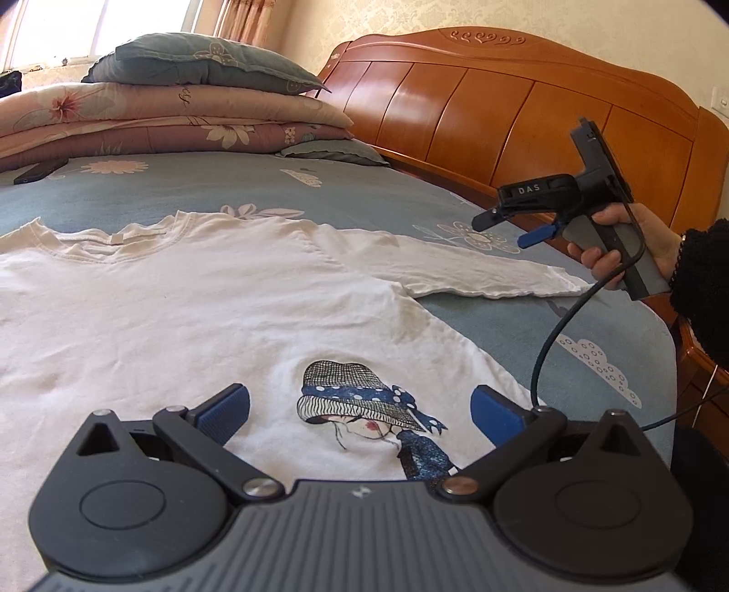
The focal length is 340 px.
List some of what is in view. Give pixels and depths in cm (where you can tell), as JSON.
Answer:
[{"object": "dark phone", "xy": [39, 172]}, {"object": "hat", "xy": [365, 410], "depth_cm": 17.8}, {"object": "white long-sleeved shirt", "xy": [192, 292], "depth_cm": 23.6}, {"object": "sleeve cuff", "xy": [561, 285]}, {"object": "cable", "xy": [547, 346]}, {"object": "wooden headboard", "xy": [501, 114], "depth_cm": 84.4}]

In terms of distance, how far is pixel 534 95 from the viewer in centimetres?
77.2

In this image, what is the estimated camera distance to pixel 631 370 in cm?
31.6

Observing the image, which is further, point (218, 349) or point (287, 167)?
point (287, 167)

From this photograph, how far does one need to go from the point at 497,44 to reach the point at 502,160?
19.49 inches

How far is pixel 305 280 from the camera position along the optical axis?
29.3cm

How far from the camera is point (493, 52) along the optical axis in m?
0.860

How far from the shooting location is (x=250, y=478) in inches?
2.53

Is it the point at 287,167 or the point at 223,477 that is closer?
the point at 223,477

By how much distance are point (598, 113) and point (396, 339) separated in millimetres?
924

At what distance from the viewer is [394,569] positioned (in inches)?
1.60

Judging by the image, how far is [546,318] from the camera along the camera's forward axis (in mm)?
366

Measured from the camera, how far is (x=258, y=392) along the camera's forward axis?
0.173 meters

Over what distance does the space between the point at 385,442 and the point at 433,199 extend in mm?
732

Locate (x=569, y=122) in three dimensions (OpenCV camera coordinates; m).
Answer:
(0.575, -0.508, 0.705)

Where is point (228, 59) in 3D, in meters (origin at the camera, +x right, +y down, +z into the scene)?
(-0.353, -0.663, 0.680)

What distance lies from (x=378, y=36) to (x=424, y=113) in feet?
2.139

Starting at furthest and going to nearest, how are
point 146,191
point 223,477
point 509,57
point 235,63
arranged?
point 509,57 → point 235,63 → point 146,191 → point 223,477
